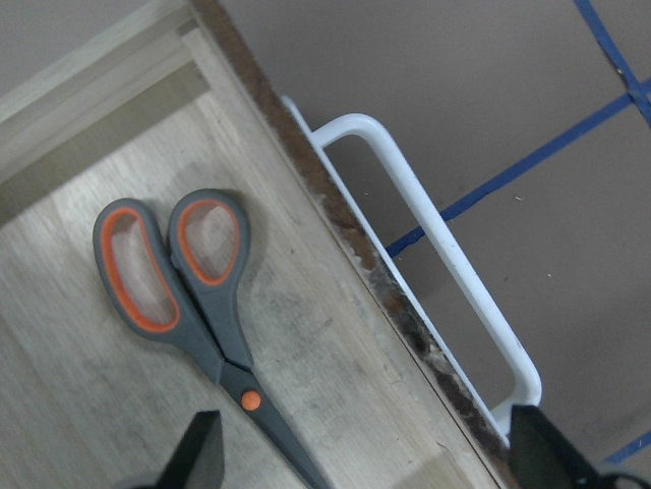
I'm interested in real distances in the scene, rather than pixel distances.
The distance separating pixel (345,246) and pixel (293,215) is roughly 2.7 inches.
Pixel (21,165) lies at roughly 9.0 inches from the camera.
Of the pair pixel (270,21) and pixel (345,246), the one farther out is pixel (270,21).
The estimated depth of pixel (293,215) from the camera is 9.7 inches.
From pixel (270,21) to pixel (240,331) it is 9.3 inches.
